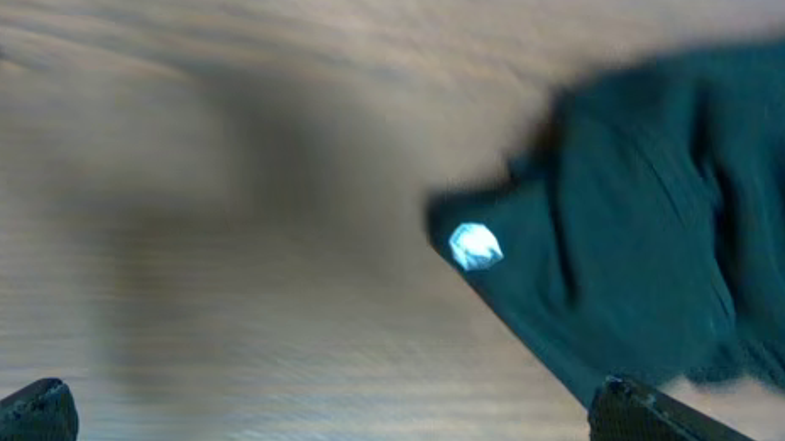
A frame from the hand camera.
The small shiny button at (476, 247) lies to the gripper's right.
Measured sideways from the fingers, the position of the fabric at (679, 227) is 168 mm right.
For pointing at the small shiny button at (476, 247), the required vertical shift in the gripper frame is down.
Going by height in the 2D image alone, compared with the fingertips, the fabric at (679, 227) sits higher.
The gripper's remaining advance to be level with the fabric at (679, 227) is 167 mm.
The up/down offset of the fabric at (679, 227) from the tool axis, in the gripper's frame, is 52 mm down.
